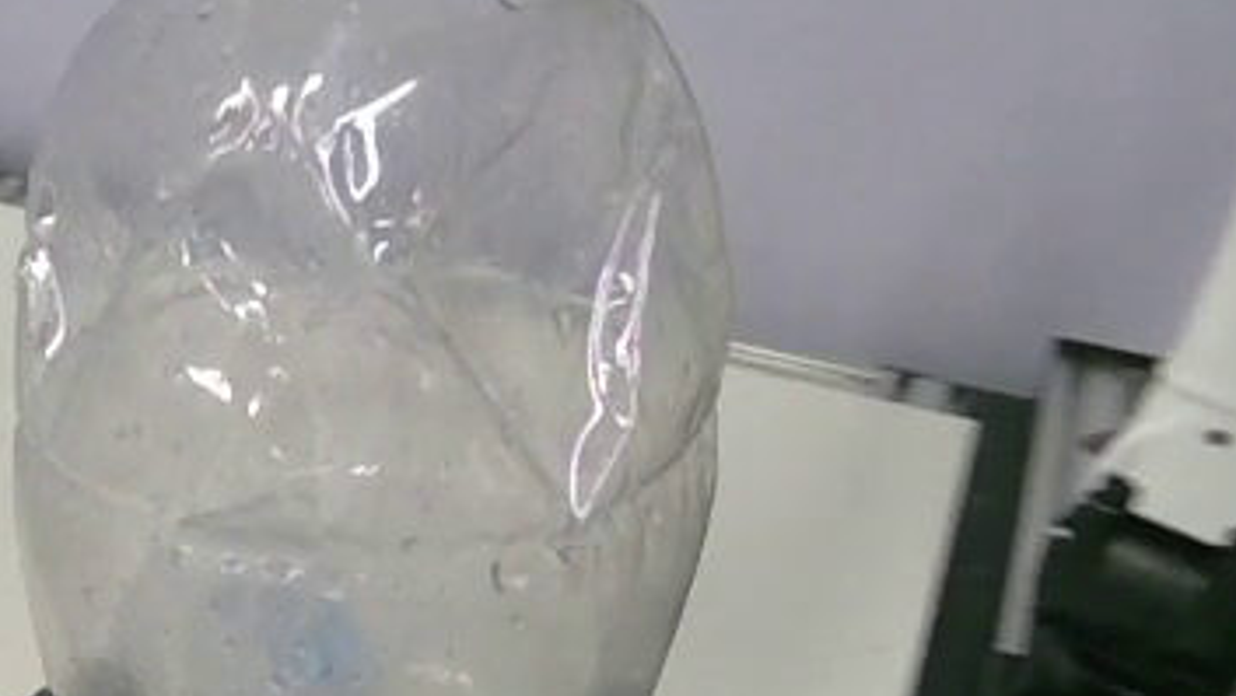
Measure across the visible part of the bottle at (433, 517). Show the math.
Actual size ≈ 5.1 cm
Edge pixels: (19, 517), (705, 517)
Apparent size = 705 - 19 = 686 px
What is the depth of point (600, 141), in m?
0.099
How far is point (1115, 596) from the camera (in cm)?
55.7
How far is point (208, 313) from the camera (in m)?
0.097
